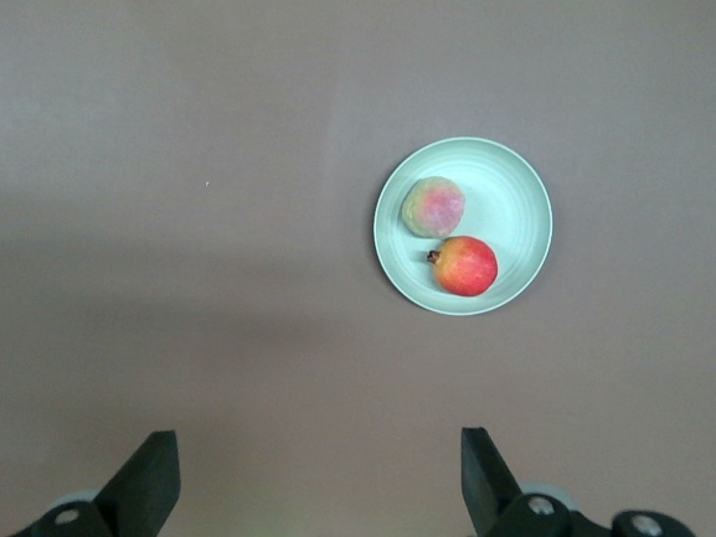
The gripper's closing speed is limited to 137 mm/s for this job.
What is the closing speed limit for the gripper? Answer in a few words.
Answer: 137 mm/s
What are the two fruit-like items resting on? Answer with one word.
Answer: Plate
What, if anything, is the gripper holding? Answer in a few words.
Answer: Nothing, it is empty
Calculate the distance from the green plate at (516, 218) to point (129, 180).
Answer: 51.0 centimeters
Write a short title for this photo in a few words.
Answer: Gripper above a fruit plate
